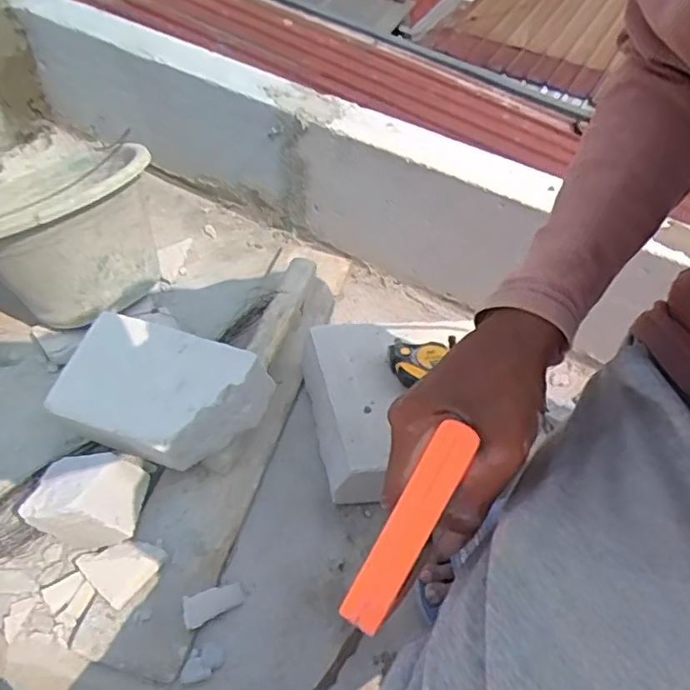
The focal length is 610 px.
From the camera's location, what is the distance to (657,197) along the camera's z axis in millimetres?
357

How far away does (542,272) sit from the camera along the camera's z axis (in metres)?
0.341

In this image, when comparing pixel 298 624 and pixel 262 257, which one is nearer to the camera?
pixel 298 624

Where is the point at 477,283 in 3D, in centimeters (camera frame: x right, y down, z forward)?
(18.4, -8.5, 84.6)

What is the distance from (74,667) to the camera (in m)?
0.546

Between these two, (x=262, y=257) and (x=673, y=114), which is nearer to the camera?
(x=673, y=114)

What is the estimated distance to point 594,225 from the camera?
341 millimetres

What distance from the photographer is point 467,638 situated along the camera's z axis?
26.9cm

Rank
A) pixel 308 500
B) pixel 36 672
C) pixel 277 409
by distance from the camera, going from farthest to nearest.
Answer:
pixel 277 409 > pixel 308 500 > pixel 36 672

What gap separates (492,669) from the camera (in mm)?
242

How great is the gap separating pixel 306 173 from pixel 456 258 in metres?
0.243

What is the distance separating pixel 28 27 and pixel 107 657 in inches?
37.37

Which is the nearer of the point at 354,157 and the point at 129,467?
the point at 129,467

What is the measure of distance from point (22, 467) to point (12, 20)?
2.414 feet

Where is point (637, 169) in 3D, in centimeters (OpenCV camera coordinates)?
(16.9, -10.1, 35.2)

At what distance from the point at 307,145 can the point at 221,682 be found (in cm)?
64.5

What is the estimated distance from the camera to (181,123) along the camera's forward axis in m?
0.958

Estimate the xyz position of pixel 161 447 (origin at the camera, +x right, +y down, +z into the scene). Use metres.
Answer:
(-0.174, 0.098, 0.577)

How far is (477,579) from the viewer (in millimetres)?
298

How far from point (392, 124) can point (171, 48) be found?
34.3 cm

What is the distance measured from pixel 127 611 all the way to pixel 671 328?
0.514 metres

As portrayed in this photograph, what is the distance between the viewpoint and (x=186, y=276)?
88.1cm

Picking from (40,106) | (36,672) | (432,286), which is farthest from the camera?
(40,106)
